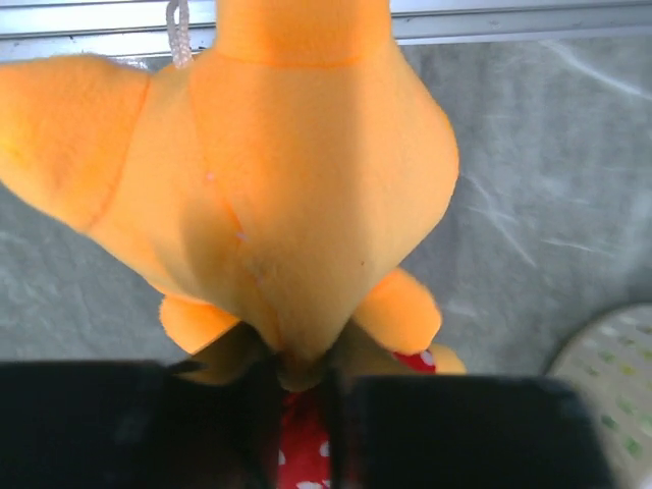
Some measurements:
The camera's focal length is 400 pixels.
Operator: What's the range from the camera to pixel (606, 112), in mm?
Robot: The camera is 182 millimeters from pixel (606, 112).
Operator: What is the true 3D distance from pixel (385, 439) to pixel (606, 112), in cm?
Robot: Around 21.1 centimeters, point to point.
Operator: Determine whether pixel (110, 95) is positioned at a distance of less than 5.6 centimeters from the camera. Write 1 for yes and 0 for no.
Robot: 0
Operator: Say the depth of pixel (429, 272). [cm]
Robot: Around 19.9 centimeters.
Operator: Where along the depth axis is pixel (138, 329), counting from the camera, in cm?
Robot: Maybe 18.8 centimeters.
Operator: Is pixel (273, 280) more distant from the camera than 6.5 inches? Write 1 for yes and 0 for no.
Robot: 0
